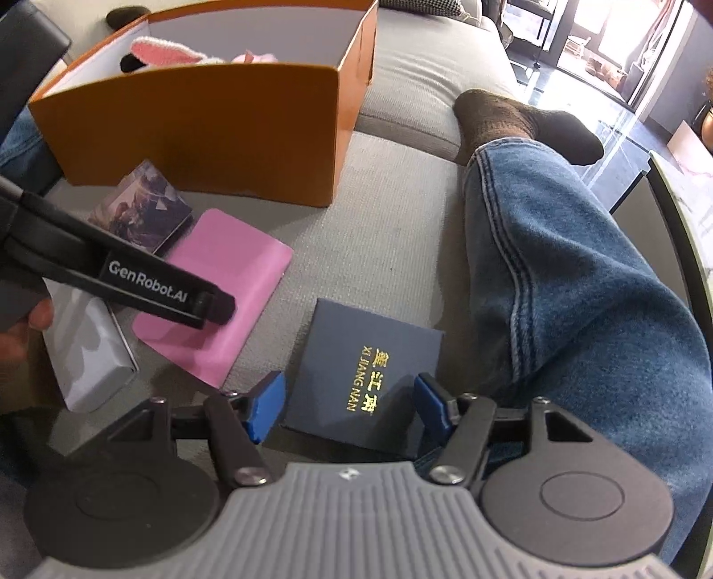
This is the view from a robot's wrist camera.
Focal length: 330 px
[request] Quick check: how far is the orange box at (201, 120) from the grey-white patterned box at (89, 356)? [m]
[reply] Just about 0.157 meters.
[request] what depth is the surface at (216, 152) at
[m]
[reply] Roughly 0.185 meters.
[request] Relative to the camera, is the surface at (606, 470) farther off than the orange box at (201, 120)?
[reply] nope
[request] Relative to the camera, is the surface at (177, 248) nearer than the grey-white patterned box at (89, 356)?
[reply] nope
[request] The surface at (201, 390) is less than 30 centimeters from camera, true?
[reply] yep
